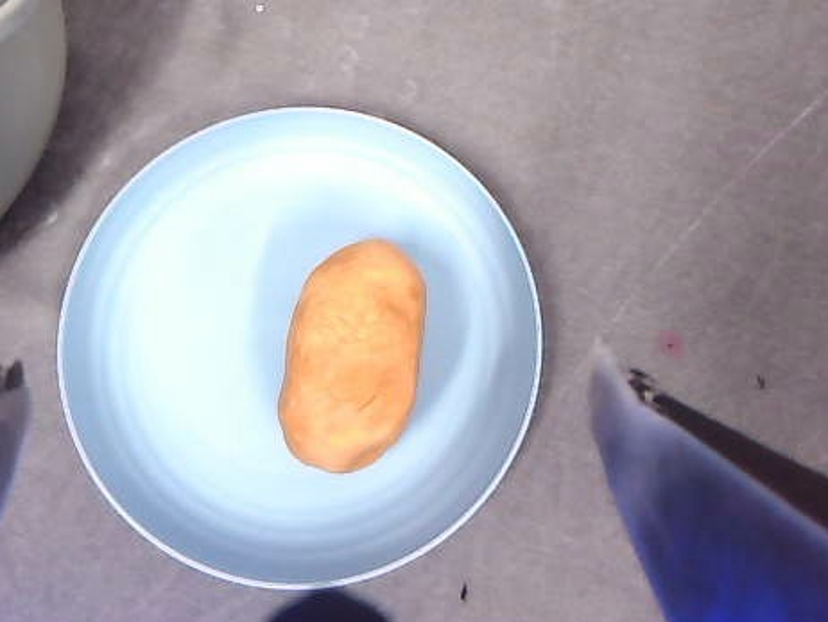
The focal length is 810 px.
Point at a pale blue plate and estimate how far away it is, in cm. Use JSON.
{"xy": [196, 264], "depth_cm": 36.6}
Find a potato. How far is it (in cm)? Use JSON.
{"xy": [359, 318], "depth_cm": 29.9}
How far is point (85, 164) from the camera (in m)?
0.393
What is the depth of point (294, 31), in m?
0.408
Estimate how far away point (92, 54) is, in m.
0.413
